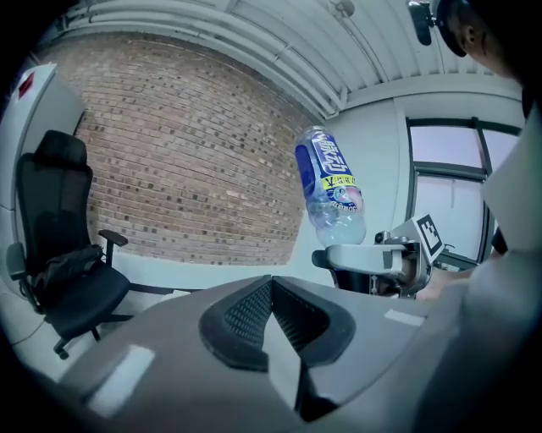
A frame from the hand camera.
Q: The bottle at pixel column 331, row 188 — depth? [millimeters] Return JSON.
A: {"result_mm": 152}
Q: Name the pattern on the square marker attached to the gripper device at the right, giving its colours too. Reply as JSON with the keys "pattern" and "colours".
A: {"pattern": "blocky, checker-like squares", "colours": ["black", "white"]}
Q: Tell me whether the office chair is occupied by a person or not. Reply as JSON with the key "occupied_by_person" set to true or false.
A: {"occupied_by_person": false}
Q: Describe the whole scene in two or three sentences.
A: A wide fisheye view shows a room with a brick wall, a white ceiling with exposed pipes, and a dark-framed window on the right. A black office chair stands on the left, and a clear plastic bottle with a blue label is held up by a gripper near the middle. Dark textured gripper fingers are in the foreground, and a person in a dark cap is partly visible at the upper right.
